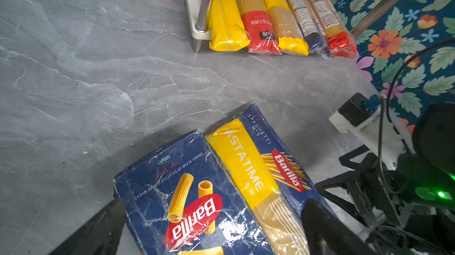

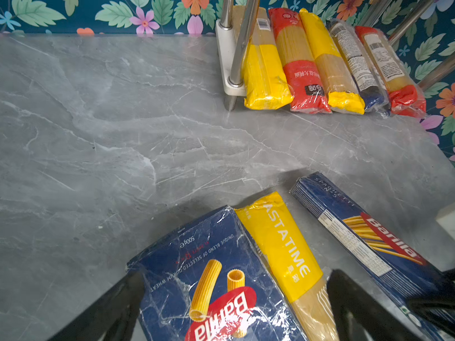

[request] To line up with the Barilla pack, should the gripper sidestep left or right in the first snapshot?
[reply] left
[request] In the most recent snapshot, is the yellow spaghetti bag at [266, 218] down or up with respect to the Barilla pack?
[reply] up
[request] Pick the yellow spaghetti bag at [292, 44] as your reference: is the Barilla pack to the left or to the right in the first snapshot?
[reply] left
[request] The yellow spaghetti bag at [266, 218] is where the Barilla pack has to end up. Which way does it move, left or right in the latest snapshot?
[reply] left
